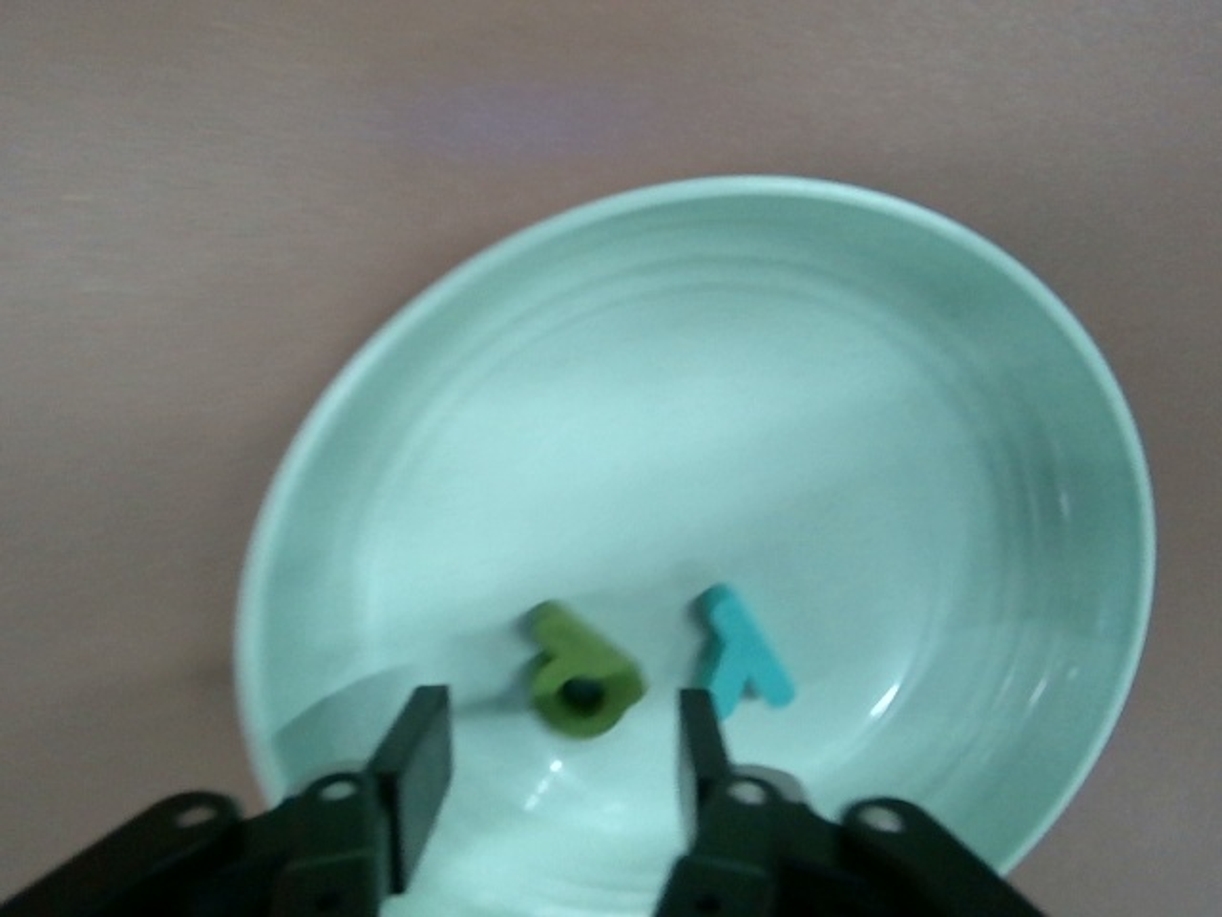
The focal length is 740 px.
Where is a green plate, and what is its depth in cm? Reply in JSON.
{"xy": [764, 383], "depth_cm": 16.3}
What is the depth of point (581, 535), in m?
0.168
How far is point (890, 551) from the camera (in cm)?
17.9
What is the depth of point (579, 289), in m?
0.146
